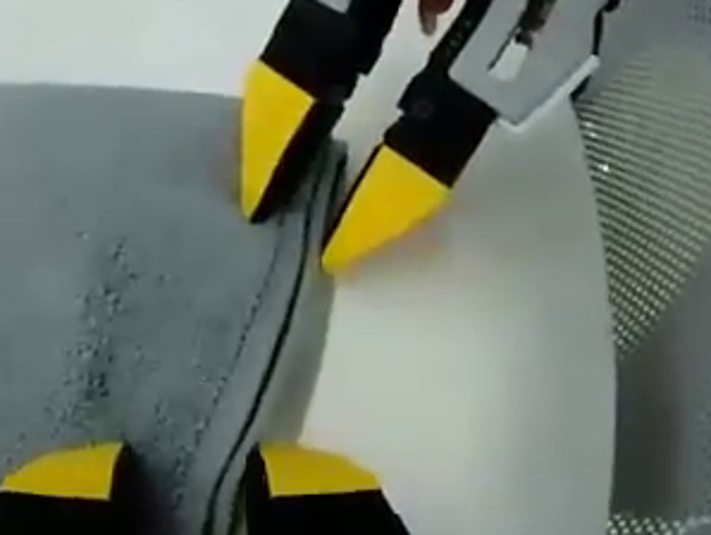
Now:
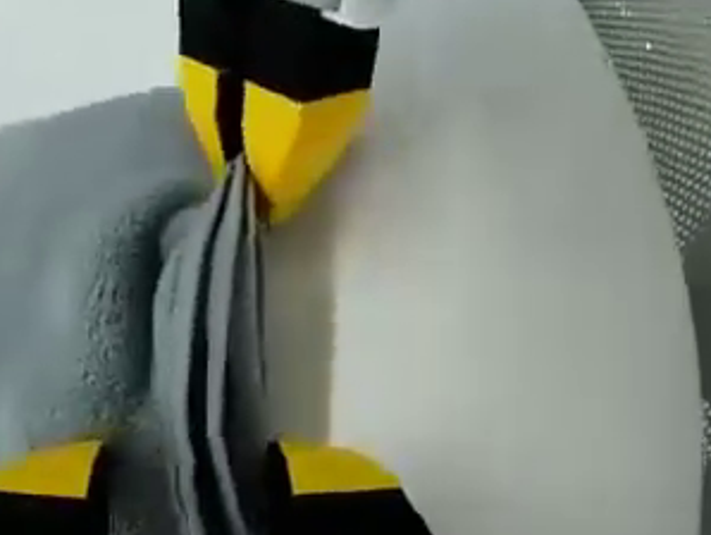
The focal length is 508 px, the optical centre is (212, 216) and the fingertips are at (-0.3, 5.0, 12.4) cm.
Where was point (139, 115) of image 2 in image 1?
[176, 114]
